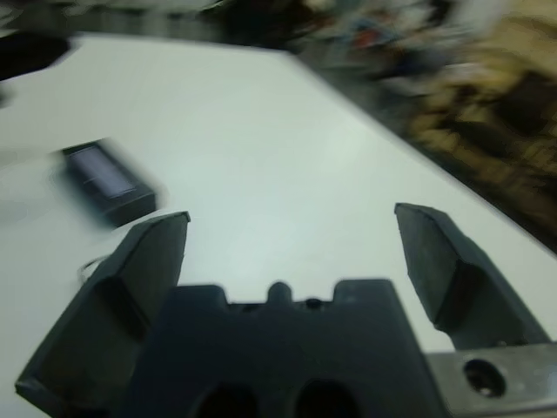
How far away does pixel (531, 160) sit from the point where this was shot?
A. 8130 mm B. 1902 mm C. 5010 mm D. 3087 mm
B.
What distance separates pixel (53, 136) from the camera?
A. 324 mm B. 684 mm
A.
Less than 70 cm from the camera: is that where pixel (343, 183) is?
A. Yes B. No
A.
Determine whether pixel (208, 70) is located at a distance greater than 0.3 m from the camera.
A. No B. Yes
B.
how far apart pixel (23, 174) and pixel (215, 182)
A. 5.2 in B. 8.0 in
B.
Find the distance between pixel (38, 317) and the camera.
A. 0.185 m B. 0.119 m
A.
